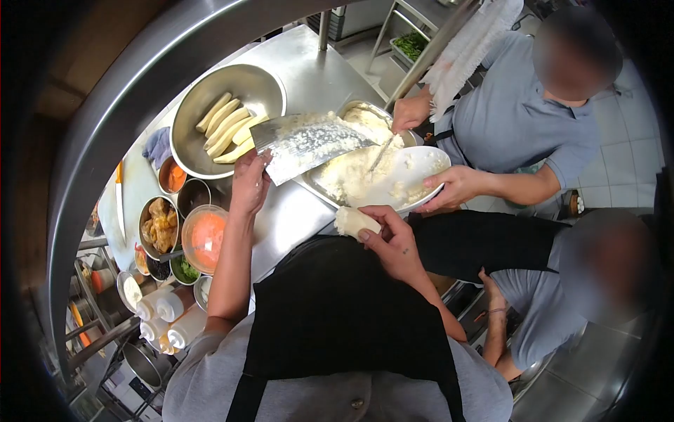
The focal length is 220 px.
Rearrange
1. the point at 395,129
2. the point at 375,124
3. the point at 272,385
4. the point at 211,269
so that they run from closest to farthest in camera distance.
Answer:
the point at 272,385 → the point at 211,269 → the point at 395,129 → the point at 375,124

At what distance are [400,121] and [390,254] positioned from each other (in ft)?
1.176

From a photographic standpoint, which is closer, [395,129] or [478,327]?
[395,129]

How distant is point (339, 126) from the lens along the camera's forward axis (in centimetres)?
41.7

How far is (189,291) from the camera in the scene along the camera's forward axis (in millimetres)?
464

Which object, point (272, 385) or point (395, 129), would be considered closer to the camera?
point (272, 385)

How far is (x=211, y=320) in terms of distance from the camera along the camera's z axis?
315mm

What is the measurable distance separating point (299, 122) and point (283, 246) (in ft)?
1.209

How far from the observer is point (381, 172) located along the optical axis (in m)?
0.562

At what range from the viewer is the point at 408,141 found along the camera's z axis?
0.612 m

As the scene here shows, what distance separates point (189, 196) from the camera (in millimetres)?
504

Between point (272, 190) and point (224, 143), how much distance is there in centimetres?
20.9

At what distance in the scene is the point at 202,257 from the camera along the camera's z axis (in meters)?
0.408

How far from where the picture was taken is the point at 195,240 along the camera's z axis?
406mm

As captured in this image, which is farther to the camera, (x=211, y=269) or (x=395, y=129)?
(x=395, y=129)

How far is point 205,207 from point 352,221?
1.102ft

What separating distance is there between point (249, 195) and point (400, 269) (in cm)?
26.9

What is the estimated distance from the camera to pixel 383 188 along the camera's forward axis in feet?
1.737

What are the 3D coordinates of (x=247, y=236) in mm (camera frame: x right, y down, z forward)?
(-173, 26, 370)

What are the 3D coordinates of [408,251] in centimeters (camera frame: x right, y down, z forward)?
(10.5, 4.5, 32.5)

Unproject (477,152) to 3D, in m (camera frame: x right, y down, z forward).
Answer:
(0.433, -0.221, 0.561)

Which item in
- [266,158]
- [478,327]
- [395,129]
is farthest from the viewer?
[478,327]

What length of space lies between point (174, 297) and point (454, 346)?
1.970 feet
